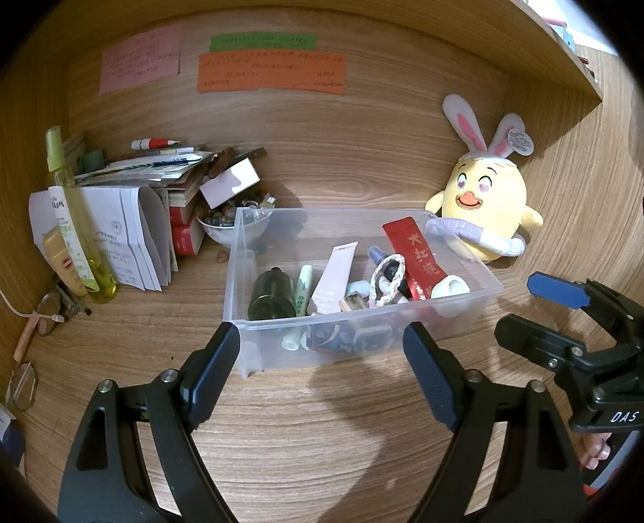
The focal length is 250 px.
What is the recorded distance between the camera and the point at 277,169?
1.161 feet

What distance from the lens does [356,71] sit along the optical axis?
27.7 centimetres

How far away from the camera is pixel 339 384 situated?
0.20 meters

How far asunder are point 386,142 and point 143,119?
15.10 inches

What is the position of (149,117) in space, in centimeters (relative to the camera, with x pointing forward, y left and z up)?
(25.3, 25.5, 21.1)

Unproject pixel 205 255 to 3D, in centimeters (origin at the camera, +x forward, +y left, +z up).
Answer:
(31.6, 16.2, 0.6)

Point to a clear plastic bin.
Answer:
(463, 306)

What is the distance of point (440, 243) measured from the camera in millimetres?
304

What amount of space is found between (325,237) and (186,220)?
178mm

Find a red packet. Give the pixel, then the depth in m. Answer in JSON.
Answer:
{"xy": [417, 254], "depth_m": 0.269}

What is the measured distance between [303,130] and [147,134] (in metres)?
0.24

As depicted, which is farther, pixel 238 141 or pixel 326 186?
pixel 326 186

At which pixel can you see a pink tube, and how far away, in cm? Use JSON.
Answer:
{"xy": [336, 278], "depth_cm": 26.4}

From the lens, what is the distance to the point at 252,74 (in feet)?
0.85

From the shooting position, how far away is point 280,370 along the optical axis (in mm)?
201

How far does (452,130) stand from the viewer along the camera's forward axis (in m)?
0.35

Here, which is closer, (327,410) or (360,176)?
(327,410)

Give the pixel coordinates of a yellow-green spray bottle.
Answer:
(77,225)

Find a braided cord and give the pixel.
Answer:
[387,282]

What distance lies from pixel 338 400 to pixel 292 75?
386 mm

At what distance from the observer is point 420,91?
0.991 ft

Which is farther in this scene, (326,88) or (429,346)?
(326,88)

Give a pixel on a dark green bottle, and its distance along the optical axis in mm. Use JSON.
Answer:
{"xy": [272, 296], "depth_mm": 206}
